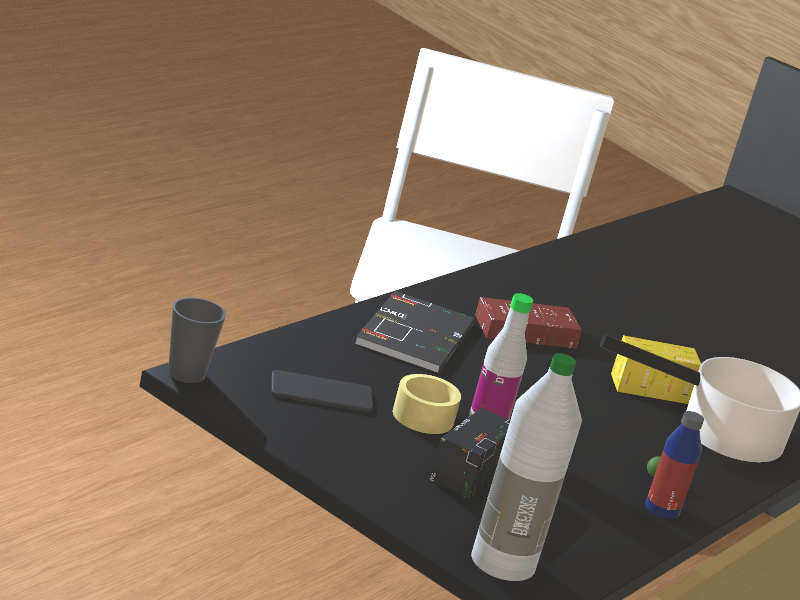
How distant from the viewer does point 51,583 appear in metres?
3.29

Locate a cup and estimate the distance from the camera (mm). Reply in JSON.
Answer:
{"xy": [193, 338], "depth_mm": 2625}

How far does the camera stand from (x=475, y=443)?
254.9cm

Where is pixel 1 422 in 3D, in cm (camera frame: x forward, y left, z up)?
(374.0, 82.0, -25.2)

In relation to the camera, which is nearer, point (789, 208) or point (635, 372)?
point (635, 372)

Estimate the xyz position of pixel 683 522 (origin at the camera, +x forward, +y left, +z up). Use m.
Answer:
(2.631, -0.410, -0.322)

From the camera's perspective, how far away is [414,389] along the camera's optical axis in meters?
2.75

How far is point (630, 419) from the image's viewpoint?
2888 mm

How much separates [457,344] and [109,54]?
322.7 cm

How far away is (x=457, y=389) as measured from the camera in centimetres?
273.8

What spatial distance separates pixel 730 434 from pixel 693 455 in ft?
0.87

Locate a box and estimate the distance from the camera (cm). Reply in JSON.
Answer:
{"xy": [539, 326], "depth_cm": 304.3}

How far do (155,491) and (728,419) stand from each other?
4.278ft

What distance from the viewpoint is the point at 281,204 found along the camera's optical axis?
201.02 inches

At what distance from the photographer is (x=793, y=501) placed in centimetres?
408.7

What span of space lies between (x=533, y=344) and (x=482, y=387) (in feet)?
1.28

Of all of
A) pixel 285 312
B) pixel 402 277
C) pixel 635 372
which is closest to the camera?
pixel 635 372

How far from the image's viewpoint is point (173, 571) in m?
3.41

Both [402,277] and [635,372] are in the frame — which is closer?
[635,372]
